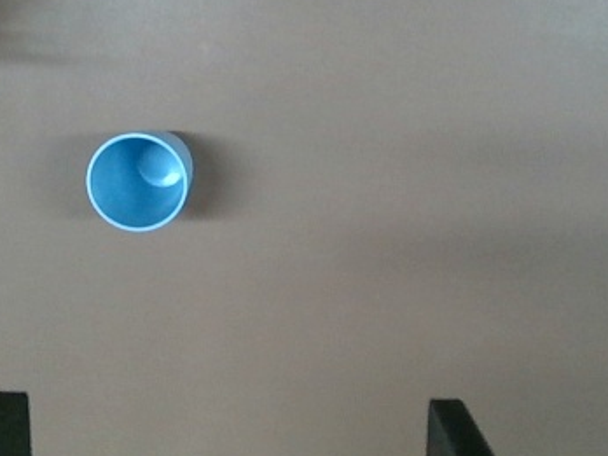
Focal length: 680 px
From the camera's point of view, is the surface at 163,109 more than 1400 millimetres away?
no
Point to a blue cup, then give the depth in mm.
140,182, 617 millimetres
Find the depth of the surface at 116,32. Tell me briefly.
590 millimetres or so.
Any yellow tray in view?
no
